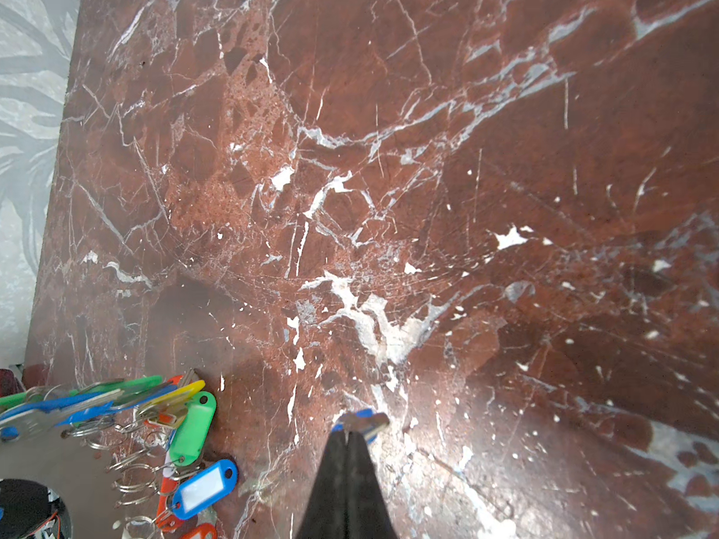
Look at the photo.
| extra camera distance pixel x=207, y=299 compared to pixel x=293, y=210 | 4.0 centimetres |
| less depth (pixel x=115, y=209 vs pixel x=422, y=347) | pixel x=422, y=347 |
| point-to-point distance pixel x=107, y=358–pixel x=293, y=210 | 31.0 centimetres |
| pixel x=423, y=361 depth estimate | 16.2 centimetres |
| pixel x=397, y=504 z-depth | 16.2 centimetres |
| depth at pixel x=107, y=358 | 33.9 centimetres |
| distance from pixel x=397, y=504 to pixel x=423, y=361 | 7.2 centimetres |
